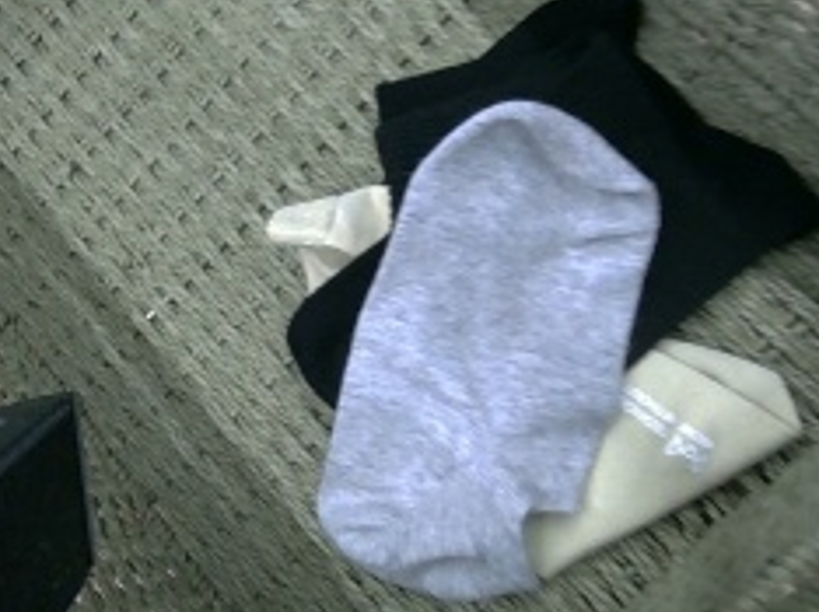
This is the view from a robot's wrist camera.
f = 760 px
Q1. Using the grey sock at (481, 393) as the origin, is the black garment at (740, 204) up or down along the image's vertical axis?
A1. up

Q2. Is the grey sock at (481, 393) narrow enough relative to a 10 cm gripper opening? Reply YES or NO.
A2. YES

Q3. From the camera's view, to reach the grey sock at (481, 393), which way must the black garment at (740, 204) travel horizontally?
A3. left

